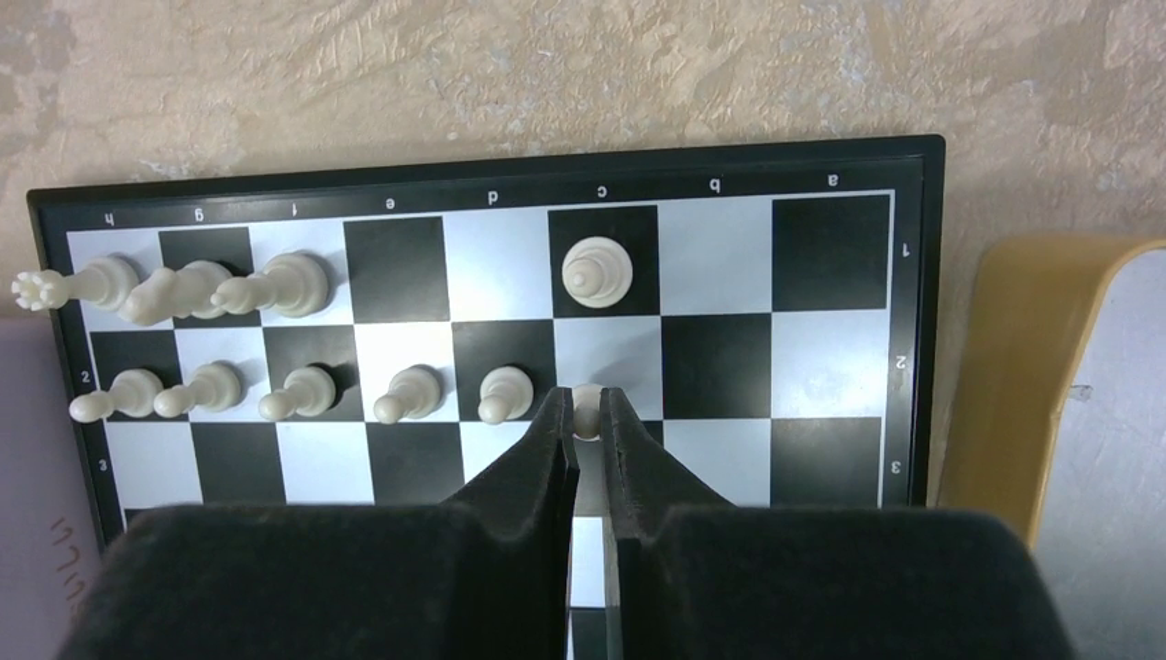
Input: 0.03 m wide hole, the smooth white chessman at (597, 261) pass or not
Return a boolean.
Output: true
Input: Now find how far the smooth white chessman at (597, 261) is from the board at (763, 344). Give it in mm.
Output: 54 mm
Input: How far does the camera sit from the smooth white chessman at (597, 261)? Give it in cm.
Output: 16.6 cm
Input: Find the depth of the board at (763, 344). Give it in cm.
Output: 17.2 cm
